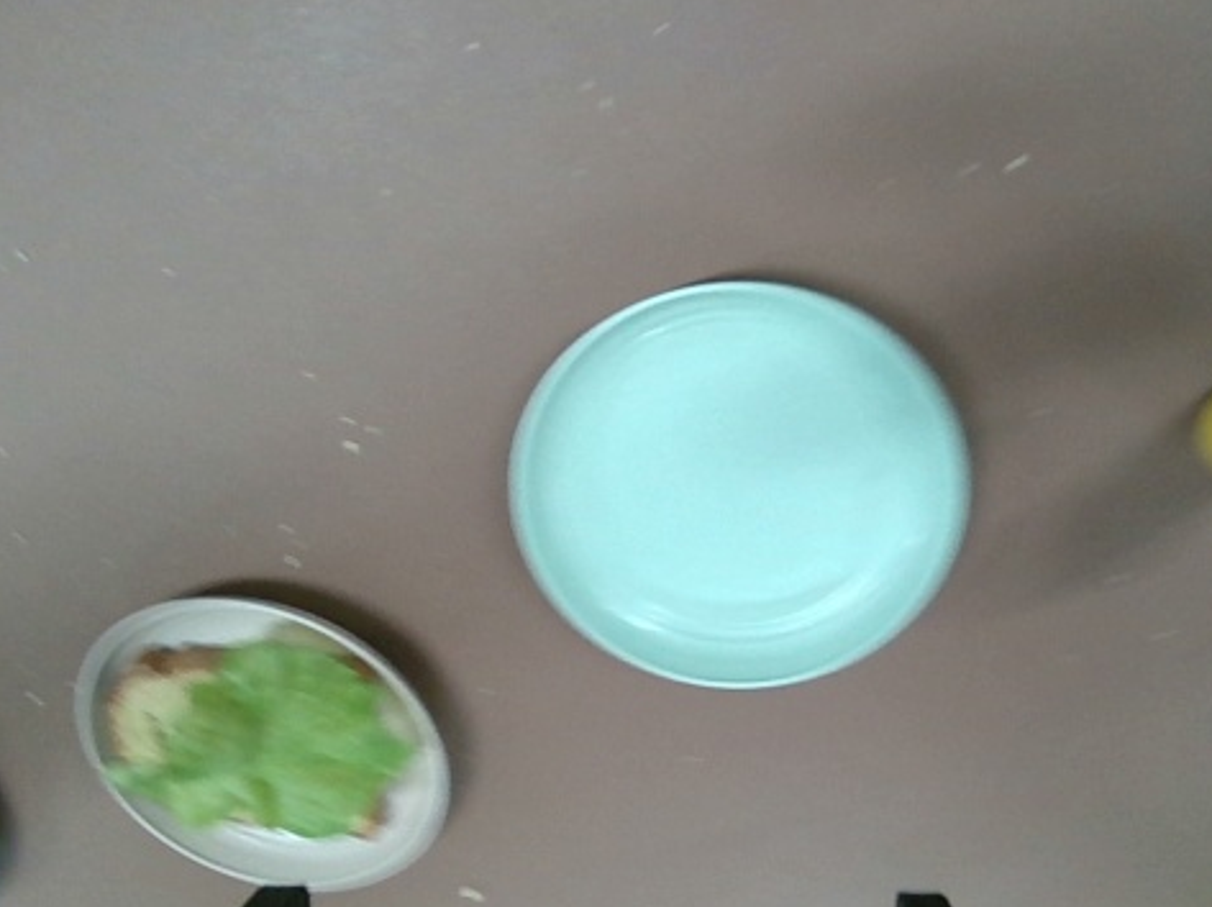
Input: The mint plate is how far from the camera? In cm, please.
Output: around 46.5 cm
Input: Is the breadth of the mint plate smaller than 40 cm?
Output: yes
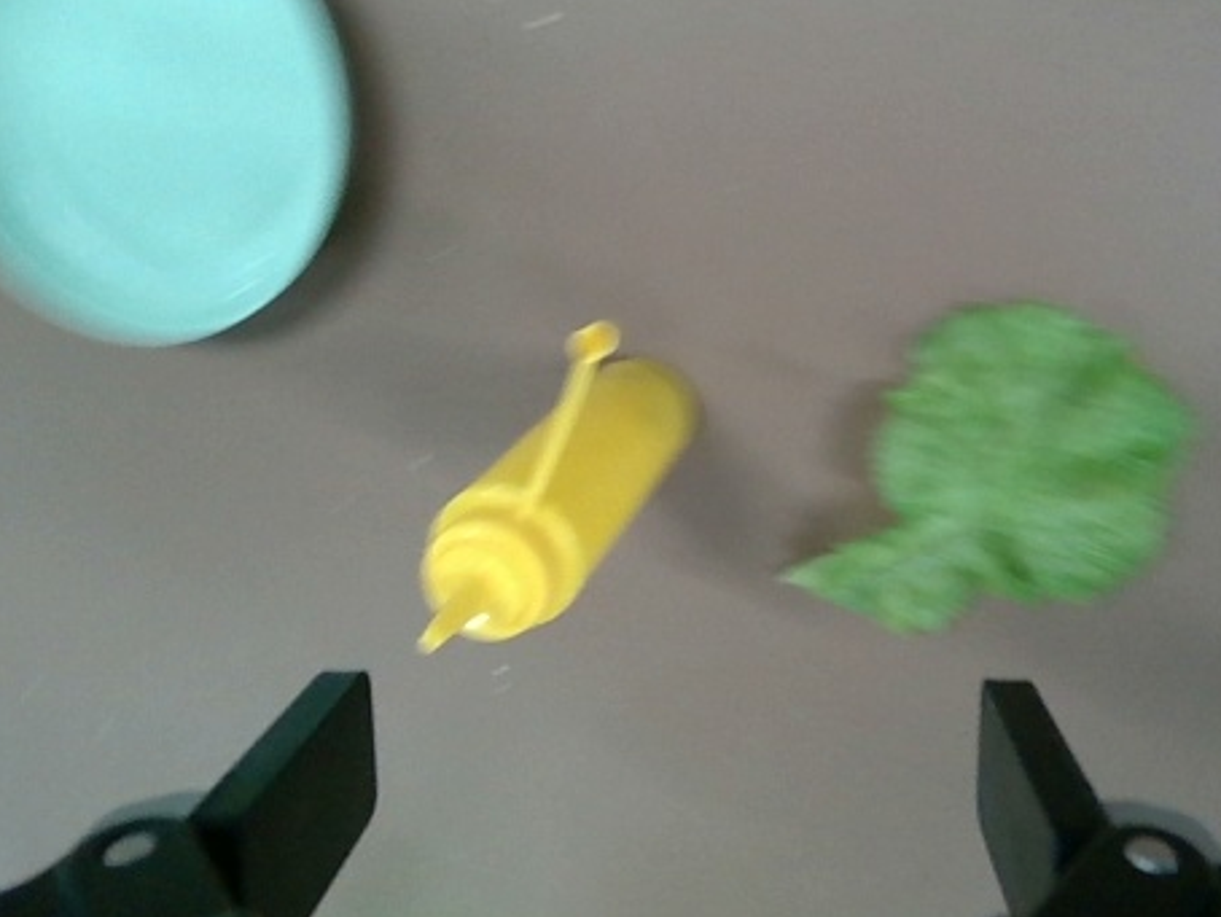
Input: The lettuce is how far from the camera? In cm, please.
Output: around 40.1 cm
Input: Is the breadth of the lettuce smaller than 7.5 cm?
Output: no
